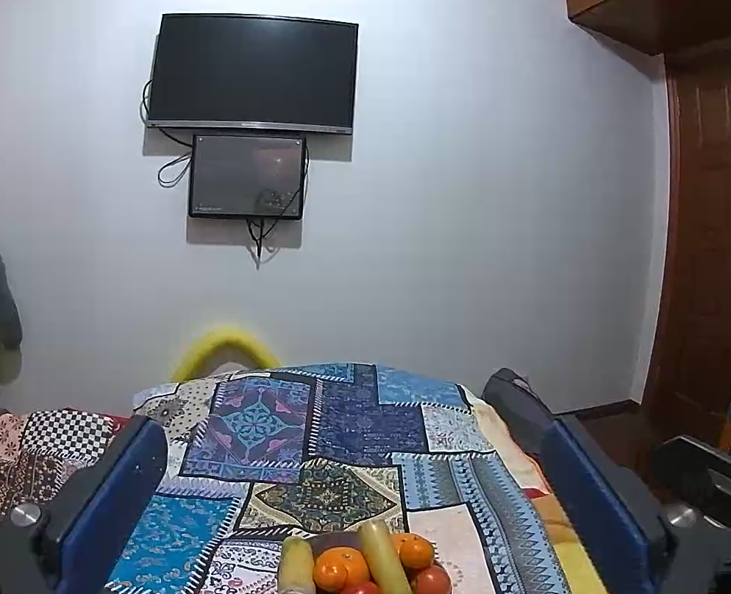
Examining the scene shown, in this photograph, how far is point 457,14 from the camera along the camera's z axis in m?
1.599

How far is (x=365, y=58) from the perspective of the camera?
1.547 metres

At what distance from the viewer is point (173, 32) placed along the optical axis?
1288 mm

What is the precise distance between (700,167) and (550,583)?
2191mm

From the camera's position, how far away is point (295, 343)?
1677 mm

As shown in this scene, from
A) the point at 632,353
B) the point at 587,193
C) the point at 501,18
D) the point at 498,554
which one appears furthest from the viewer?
the point at 632,353

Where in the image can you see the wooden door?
(715, 257)

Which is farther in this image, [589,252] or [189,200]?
[589,252]

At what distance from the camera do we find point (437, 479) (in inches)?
27.05

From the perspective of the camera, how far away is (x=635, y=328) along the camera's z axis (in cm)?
215.8

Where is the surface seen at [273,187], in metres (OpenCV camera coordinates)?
(-0.311, -0.369, 1.480)

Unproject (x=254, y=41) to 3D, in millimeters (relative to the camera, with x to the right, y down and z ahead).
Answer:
(-384, -894, 1372)

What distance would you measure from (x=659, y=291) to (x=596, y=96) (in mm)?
1067

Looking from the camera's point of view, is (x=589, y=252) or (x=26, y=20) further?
(x=589, y=252)

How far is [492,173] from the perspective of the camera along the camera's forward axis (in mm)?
1760

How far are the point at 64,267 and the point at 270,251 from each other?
2.587 ft

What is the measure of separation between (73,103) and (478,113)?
158.3 centimetres

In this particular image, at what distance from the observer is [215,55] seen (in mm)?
1346

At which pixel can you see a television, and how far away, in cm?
(255, 73), 139.5 cm
